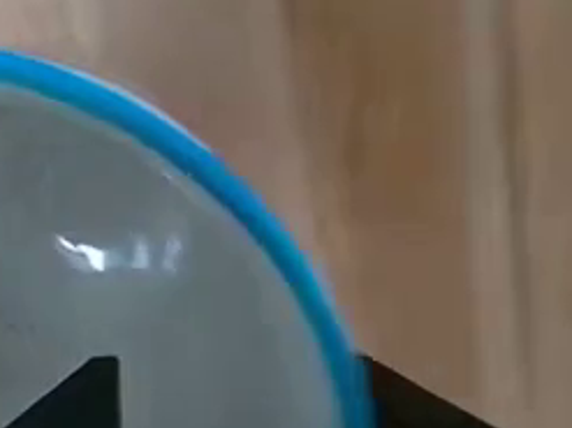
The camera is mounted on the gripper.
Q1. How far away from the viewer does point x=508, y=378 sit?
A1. 19.4 centimetres

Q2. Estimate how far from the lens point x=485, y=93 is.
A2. 17.7 centimetres

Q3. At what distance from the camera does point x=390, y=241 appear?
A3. 18.1 centimetres

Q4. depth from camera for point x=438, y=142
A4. 17.7 centimetres

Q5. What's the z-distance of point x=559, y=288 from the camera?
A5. 19.0 centimetres

